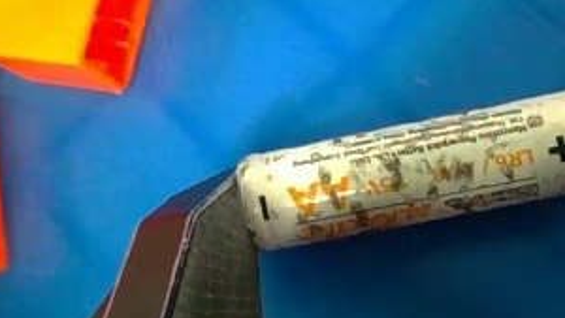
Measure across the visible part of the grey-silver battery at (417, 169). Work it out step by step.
Physical size ~ 1.4 cm
Endpoints: (408, 124), (428, 222)
Size in pixels = sqrt((428 - 408)**2 + (222 - 124)**2) = 100 px
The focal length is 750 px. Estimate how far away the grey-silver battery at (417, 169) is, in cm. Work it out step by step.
Distance from the camera = focal length * physical size / size in pixels = 750 * 1.4 / 100 = 10.5 cm
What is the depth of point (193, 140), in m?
0.12
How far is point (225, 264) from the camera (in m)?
0.09
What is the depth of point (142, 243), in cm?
8.0
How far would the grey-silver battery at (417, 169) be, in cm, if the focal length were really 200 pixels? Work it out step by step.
Distance from the camera = focal length * physical size / size in pixels = 200 * 1.4 / 100 = 2.8 cm
